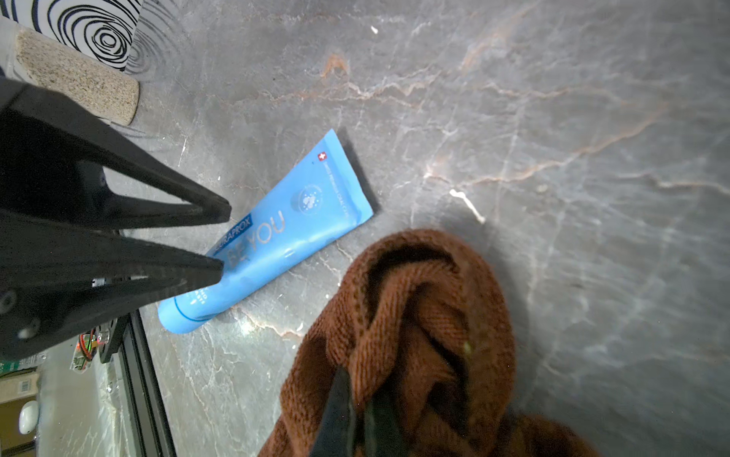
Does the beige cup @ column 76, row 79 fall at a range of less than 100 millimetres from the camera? no
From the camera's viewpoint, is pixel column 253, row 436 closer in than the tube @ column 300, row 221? no
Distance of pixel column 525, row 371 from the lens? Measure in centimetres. about 7.5 centimetres
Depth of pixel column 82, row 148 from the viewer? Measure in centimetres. about 10.3 centimetres
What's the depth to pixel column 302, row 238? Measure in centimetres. about 11.8 centimetres
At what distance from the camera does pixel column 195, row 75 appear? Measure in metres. about 0.241 metres
